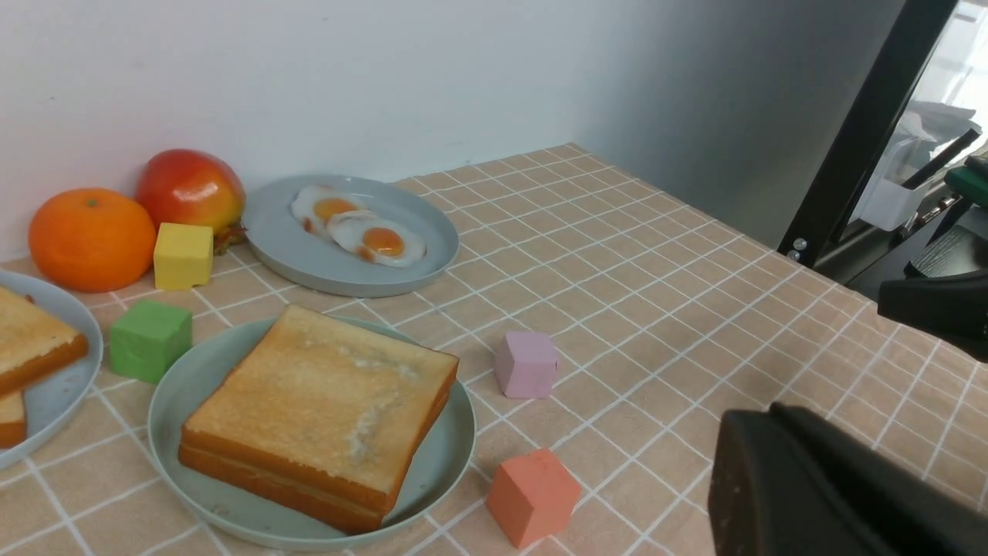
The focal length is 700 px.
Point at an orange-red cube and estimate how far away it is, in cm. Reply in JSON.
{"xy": [532, 496], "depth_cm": 38.3}
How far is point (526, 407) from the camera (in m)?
0.49
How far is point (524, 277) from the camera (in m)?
0.65
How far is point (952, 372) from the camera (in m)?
0.68
